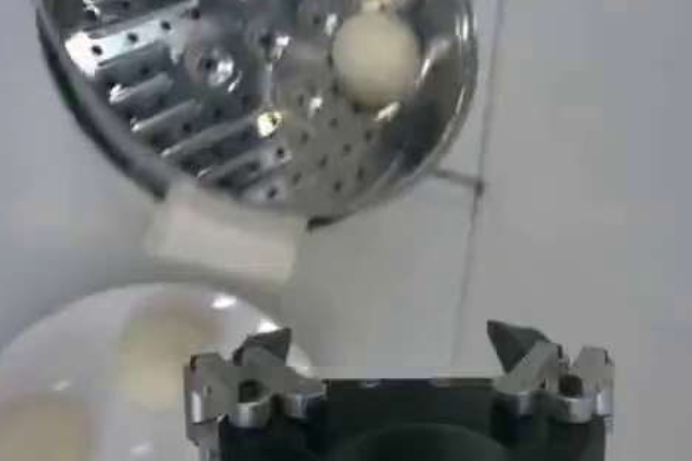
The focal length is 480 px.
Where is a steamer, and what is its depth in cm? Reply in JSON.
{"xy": [249, 76], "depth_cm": 36.0}
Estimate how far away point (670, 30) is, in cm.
87.3
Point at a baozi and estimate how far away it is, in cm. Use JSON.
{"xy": [374, 56], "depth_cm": 37.1}
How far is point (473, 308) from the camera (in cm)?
60.3
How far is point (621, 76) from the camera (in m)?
0.793
